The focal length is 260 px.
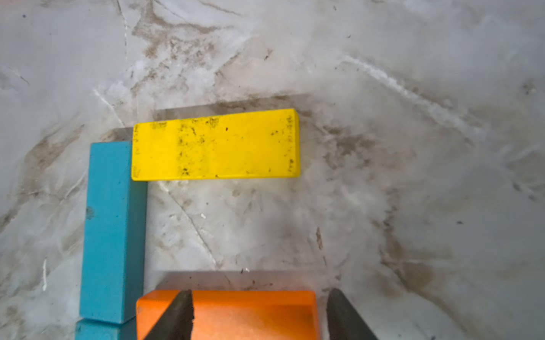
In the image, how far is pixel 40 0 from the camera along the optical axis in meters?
0.180

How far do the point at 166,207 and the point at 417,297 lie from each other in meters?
0.129

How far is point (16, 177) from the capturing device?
17.3 centimetres

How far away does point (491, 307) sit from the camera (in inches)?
4.31

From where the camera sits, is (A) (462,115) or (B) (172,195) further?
(B) (172,195)

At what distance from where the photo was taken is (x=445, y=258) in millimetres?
114

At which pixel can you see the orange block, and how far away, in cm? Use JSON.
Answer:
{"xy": [240, 336], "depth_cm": 11.5}

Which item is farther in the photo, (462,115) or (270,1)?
(270,1)

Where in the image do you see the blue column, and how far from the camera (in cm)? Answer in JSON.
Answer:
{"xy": [113, 228], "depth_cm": 13.3}

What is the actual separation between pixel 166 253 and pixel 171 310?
0.066m

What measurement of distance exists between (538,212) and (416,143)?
0.050 m

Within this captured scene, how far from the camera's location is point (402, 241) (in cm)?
11.7

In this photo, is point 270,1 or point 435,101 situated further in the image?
point 270,1

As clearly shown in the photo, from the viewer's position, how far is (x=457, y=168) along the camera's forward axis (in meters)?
0.115

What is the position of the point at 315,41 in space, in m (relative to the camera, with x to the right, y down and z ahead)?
(0.022, -0.062, 0.131)

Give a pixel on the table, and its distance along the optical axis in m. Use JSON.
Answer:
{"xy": [454, 169], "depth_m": 0.115}

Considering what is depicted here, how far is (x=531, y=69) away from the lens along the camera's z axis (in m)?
0.111

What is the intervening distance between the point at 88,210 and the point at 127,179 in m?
0.030

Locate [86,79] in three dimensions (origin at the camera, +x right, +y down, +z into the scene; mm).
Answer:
(-126, -58, 165)

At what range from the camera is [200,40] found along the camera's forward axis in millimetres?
147
